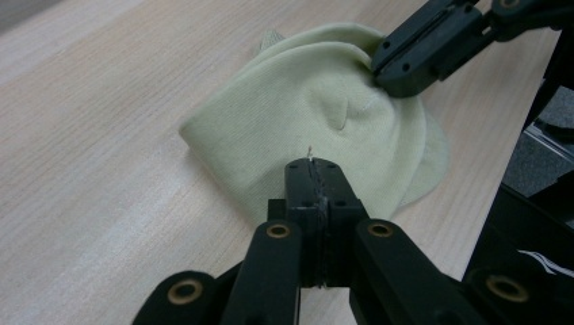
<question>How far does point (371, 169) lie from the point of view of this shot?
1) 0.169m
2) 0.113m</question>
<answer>2</answer>
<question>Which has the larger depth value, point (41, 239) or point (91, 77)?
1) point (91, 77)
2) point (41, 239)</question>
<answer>1</answer>
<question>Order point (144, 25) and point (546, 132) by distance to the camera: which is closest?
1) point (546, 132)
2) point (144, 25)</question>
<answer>2</answer>
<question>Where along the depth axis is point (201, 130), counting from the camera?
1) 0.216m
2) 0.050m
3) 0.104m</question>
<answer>3</answer>
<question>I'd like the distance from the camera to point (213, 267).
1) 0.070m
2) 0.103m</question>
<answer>2</answer>
